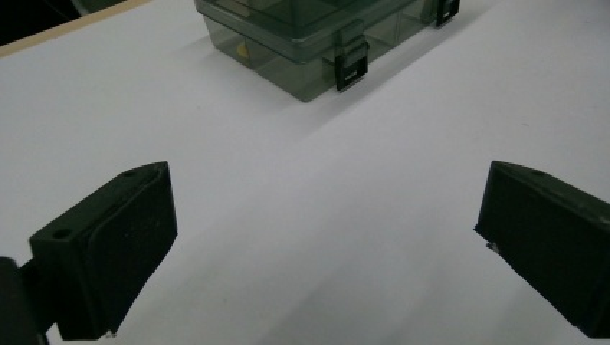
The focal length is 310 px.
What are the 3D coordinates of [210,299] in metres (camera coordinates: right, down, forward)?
(-0.041, 0.055, 0.136)

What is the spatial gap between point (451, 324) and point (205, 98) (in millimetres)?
207

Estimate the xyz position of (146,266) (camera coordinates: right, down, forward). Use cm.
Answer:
(-3.9, 2.3, 7.7)

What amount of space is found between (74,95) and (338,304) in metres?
0.264

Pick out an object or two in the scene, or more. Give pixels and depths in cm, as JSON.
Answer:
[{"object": "box", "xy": [317, 36], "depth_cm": 18.6}]

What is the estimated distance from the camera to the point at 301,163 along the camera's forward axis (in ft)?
0.595

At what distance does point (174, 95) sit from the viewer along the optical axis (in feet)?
0.781

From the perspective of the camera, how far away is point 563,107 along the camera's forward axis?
0.625 feet

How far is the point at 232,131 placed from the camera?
0.205m

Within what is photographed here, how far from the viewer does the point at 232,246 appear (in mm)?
151

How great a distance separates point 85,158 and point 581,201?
0.799ft

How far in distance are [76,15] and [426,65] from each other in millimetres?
1747

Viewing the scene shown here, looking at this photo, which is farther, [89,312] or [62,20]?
[62,20]

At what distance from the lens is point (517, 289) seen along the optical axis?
127mm

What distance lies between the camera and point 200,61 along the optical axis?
10.54 inches

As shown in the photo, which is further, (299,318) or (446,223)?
(446,223)

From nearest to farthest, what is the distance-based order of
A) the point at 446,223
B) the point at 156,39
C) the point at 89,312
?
the point at 89,312, the point at 446,223, the point at 156,39

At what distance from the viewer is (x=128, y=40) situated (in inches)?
12.08
